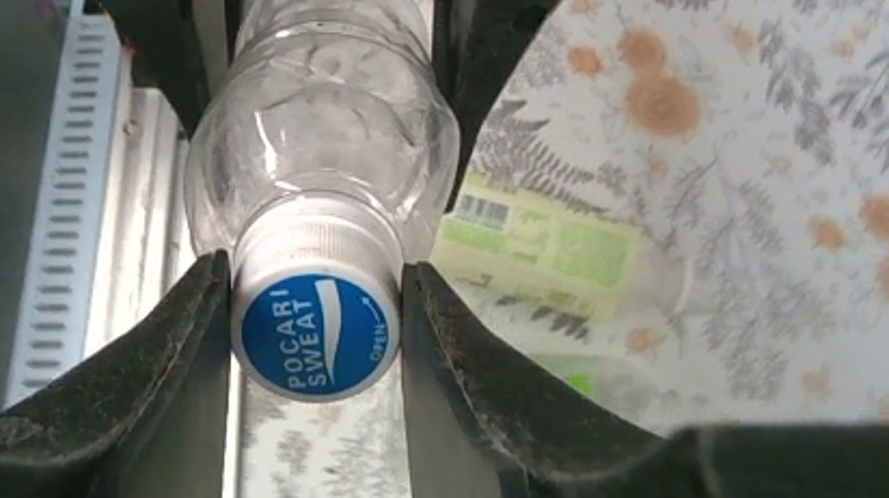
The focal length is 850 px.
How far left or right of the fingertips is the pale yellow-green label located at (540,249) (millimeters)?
108 mm to the right.
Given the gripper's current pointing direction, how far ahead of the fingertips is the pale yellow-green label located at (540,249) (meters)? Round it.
0.17 m.
